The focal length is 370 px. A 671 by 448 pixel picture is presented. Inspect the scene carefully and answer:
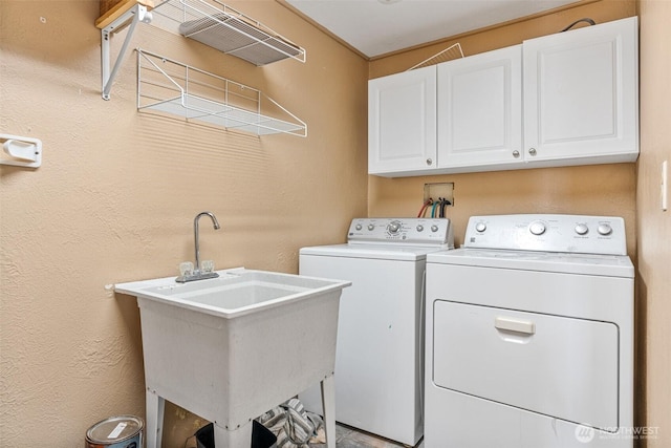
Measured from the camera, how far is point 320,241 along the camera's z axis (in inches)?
90.4

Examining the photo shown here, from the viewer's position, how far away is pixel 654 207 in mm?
1106

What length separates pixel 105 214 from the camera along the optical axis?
4.26 feet

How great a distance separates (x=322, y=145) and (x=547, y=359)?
5.33 ft

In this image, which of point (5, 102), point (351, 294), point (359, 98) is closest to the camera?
point (5, 102)

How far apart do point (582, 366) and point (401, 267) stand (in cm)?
79

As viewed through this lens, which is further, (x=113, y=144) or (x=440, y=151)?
(x=440, y=151)

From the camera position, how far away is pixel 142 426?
1.23 m

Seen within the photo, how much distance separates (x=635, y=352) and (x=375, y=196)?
173cm

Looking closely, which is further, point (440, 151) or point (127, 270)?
point (440, 151)

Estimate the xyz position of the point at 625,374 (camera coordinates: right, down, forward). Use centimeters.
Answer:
(103, 53, 131)

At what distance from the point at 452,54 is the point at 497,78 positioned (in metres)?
0.57

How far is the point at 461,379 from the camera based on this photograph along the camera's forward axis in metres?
1.62

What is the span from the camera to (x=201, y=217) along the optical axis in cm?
162

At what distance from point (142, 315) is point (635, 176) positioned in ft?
7.69

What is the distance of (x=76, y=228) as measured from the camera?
1224 millimetres

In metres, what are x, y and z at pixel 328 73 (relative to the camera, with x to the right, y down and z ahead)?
(-0.04, -0.97, 2.37)

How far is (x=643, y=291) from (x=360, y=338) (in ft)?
3.93

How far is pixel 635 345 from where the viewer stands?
4.87ft

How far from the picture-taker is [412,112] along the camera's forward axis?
88.8 inches

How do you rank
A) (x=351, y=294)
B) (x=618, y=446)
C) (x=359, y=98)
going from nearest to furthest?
(x=618, y=446) < (x=351, y=294) < (x=359, y=98)

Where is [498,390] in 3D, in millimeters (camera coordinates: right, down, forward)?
(677, 692, 1527)

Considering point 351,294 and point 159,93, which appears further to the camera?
point 351,294
